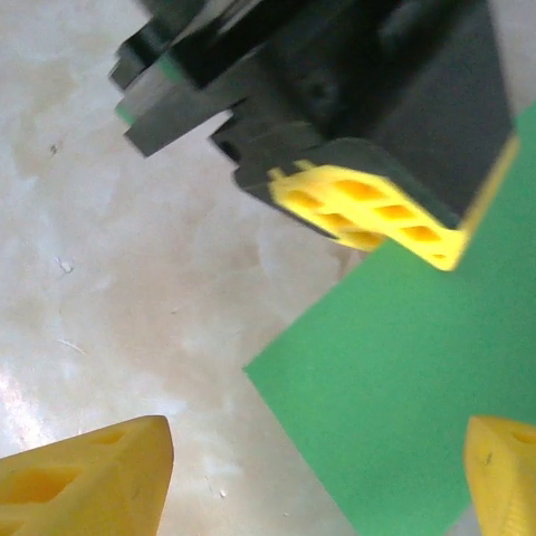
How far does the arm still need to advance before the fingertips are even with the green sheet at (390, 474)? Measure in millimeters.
35 mm.
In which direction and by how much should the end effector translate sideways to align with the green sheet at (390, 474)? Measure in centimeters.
2.4 cm to the right.
